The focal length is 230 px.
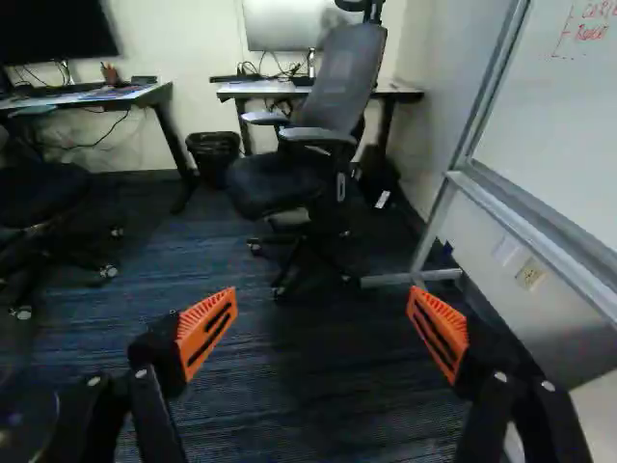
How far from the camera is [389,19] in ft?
5.26

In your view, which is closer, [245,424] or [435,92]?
[245,424]

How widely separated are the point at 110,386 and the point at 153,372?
19 mm

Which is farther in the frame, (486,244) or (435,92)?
(435,92)

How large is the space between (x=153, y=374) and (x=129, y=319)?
1.28 meters

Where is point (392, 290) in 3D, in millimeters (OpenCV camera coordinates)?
(394, 262, 1197)

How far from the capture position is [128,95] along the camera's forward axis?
1.22m

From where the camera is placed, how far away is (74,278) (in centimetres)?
121.9

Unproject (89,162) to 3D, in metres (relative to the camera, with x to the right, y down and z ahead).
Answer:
(-1.911, -0.653, 1.900)

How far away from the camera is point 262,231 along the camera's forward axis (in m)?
1.55

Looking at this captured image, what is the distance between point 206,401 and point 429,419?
0.79m

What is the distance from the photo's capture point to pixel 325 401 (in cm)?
83.3

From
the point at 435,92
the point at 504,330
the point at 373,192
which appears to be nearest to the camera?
the point at 504,330

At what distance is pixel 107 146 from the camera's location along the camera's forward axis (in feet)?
6.01

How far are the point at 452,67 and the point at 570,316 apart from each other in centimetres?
125.3

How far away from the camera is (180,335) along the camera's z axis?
4.93 inches

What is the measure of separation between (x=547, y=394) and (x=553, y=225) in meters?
0.60

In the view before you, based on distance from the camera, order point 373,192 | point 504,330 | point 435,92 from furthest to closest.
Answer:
point 373,192, point 435,92, point 504,330

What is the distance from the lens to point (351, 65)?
2.537 ft

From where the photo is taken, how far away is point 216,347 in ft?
3.19

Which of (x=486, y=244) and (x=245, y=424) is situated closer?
(x=245, y=424)

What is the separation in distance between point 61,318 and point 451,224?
1997 mm

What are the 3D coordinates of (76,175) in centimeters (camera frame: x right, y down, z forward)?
(-111.3, -30.2, 104.6)
